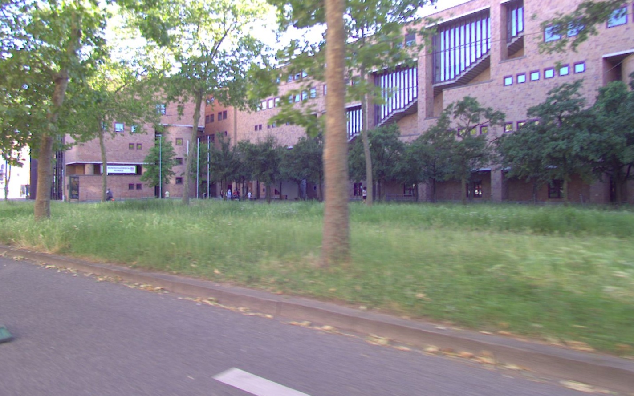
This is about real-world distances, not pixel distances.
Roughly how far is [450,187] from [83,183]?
55.2 m

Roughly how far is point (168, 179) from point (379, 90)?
73220 millimetres

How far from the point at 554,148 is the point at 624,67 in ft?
66.0

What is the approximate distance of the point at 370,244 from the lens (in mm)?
6817

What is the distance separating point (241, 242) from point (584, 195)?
140 feet

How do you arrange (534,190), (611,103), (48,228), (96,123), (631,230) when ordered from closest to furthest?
(48,228), (631,230), (611,103), (96,123), (534,190)

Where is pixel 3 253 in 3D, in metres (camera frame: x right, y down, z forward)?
(-7.29, 1.27, 9.89)

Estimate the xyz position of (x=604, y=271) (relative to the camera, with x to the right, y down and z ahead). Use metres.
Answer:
(3.52, 0.87, 5.78)

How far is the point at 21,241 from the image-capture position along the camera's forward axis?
10.2m

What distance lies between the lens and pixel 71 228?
9.78 metres

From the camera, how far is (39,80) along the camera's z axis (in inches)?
485

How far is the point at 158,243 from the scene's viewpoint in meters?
7.99

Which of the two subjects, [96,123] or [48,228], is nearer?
[48,228]

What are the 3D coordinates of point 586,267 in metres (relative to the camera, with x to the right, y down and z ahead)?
(3.36, 0.84, 5.87)

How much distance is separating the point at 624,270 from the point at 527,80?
4182 cm

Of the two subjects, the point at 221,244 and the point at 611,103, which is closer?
the point at 221,244

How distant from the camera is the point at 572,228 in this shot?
43.4ft

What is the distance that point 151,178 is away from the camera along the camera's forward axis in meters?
73.4

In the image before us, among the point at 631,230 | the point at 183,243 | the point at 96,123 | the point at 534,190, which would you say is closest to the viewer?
the point at 183,243

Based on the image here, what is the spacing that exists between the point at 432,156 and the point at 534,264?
22.6 meters

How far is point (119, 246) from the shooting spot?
8.50 m

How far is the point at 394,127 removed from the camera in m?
32.5

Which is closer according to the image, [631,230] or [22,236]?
[22,236]
